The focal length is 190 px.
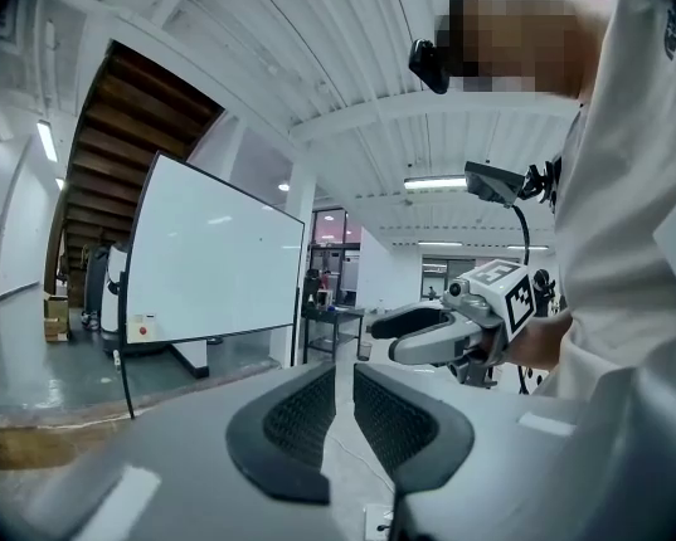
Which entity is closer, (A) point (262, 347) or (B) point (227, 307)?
(B) point (227, 307)

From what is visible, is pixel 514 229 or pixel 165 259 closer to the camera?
pixel 165 259

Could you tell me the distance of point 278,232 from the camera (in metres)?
1.393

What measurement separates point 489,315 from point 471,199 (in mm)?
3500

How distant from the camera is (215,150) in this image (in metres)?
1.538

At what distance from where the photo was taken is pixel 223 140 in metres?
1.503

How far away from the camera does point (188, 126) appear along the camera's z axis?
4.455 ft

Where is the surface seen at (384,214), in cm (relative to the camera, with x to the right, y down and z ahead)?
(105.2, -127.6, 414.1)

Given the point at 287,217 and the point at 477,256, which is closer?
the point at 287,217

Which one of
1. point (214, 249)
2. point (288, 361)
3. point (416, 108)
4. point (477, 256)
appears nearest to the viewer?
point (214, 249)

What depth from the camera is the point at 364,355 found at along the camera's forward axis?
115.64 inches

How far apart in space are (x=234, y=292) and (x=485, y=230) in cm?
538.7

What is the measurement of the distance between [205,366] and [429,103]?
9.571ft

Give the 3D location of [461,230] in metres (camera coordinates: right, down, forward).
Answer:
(3.136, -1.017, 4.273)

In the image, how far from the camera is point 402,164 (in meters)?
2.324

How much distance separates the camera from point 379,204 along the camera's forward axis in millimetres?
3395

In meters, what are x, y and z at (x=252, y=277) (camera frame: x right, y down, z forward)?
(-0.567, 0.046, 1.201)

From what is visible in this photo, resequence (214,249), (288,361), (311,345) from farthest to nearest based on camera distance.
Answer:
(311,345)
(288,361)
(214,249)

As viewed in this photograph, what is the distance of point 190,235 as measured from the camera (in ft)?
2.709

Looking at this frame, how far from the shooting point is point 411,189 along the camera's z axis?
3022 mm

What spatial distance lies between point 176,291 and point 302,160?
200.7 centimetres

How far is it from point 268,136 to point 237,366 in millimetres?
2385

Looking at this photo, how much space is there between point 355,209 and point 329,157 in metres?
1.401
